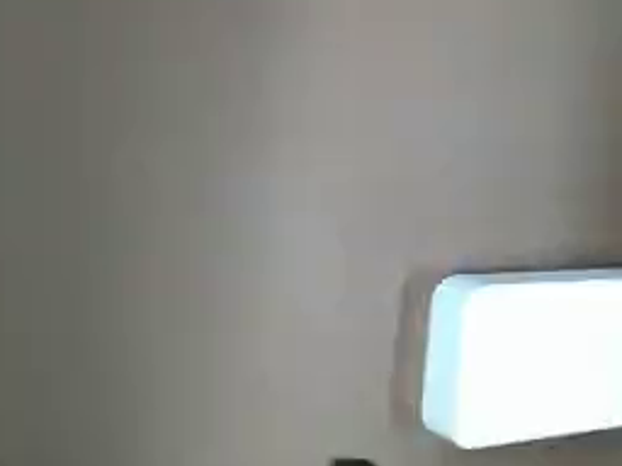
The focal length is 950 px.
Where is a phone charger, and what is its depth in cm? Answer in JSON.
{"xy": [543, 353], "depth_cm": 49.9}
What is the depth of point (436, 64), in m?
0.48
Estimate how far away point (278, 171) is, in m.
0.45
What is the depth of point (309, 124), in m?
0.45
